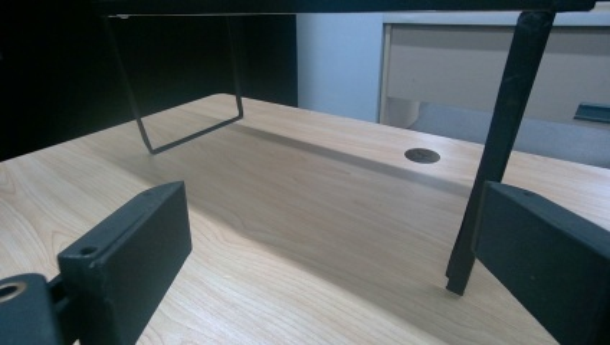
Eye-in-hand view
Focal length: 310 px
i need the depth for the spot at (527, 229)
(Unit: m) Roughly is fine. 0.08 m
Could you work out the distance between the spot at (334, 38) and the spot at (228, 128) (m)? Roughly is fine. 1.32 m
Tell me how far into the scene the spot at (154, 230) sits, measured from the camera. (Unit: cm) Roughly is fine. 8 cm
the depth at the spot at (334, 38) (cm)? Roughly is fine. 183 cm
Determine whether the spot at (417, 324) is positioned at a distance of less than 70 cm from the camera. Yes
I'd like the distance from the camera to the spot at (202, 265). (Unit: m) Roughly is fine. 0.37 m
